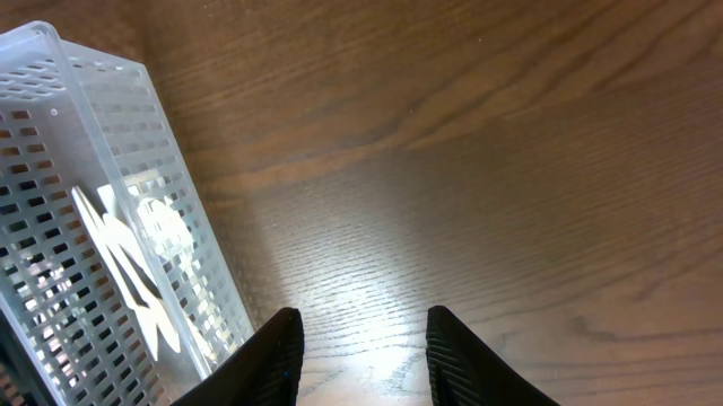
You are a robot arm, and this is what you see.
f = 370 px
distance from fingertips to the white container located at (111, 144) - 0.200 m
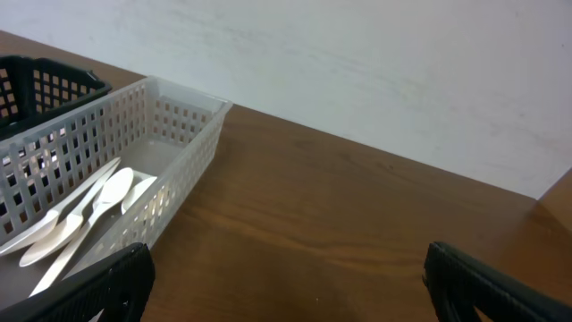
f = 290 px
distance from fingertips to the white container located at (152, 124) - 0.381 m
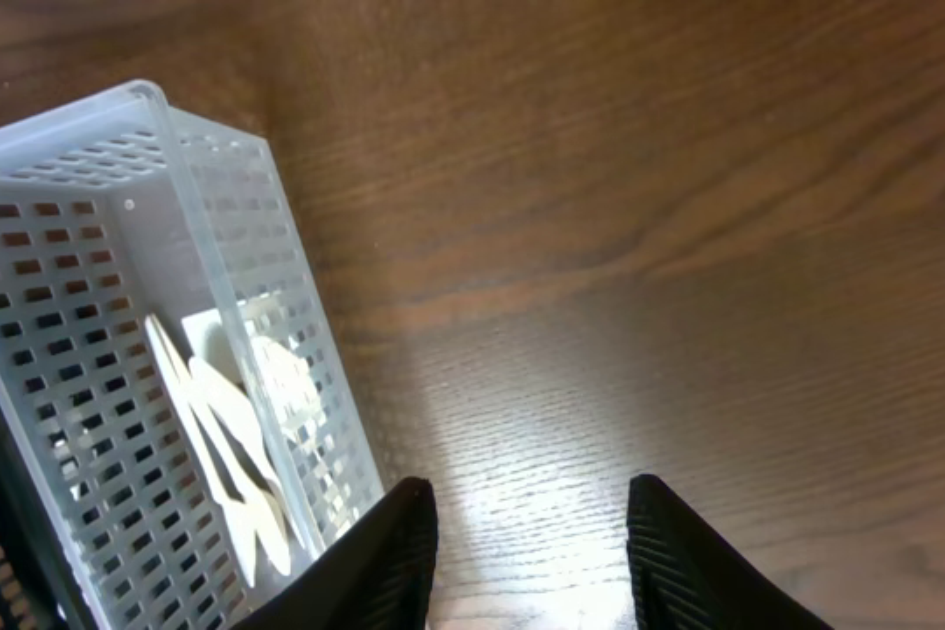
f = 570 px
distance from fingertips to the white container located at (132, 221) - 0.322 m
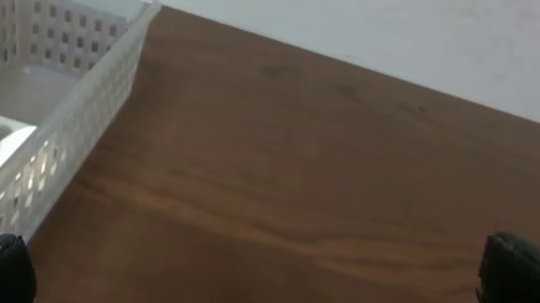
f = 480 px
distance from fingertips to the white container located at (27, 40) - 0.382 m
